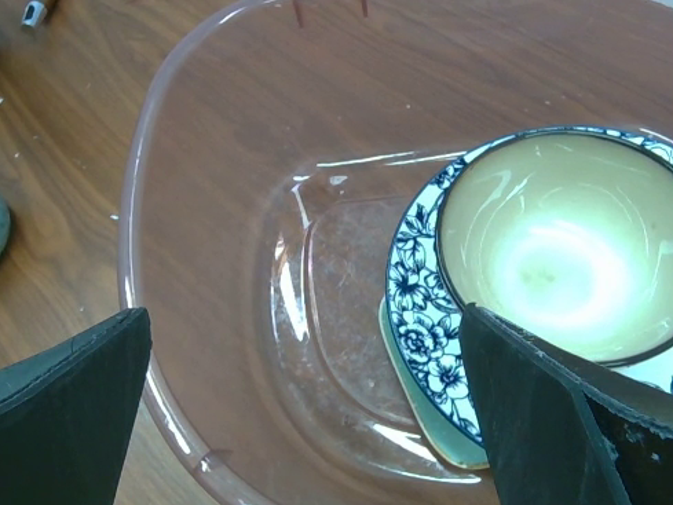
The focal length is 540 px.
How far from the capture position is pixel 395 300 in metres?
0.33

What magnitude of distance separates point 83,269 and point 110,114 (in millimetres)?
169

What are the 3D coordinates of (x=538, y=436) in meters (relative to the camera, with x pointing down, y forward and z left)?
(0.034, 0.101, -0.037)

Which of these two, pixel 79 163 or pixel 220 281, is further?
pixel 79 163

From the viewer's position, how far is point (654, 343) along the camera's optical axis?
0.25 meters

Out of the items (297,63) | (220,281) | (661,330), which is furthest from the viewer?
(220,281)

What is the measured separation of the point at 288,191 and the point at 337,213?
4.9cm

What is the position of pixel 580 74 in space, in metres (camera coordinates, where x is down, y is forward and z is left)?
(-0.150, 0.464, -0.205)

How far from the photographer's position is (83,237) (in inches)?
18.81

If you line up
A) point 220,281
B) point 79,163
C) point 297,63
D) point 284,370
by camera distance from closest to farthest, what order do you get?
1. point 297,63
2. point 284,370
3. point 220,281
4. point 79,163

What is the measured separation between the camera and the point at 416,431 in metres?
0.37

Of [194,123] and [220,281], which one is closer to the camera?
[194,123]

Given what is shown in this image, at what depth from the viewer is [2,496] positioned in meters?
0.08

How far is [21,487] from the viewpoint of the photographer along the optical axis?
0.267 ft

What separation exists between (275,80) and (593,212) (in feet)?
0.73

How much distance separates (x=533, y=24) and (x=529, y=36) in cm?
1.1

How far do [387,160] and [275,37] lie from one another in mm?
150

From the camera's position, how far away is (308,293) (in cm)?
42.1

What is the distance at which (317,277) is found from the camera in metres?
0.43

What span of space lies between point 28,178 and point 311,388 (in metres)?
0.36

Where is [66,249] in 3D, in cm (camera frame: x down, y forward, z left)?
(-0.2, 47.5, 24.3)

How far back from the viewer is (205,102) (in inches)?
13.70

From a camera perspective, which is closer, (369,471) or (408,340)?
(408,340)
